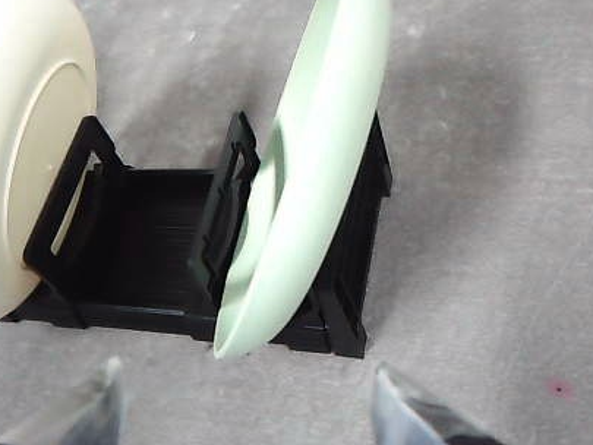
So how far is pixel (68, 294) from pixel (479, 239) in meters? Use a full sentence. Taking depth into account, pixel (68, 294) and pixel (479, 239) are 0.241 meters apart.
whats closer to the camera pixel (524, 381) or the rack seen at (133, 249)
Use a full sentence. Between pixel (524, 381) and the rack seen at (133, 249), the lens is nearest to pixel (524, 381).
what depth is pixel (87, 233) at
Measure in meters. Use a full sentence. The camera depth at pixel (87, 233) is 0.414 meters.
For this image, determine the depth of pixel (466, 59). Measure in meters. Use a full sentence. The distance from the camera to pixel (466, 59) is 0.447 meters.
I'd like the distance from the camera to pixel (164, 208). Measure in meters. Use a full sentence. Looking through the camera, pixel (164, 208) is about 0.442 meters away.
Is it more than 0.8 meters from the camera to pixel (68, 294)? no
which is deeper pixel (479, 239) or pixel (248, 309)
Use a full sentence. From the camera's viewpoint, the farther of pixel (479, 239) and pixel (248, 309) is pixel (479, 239).
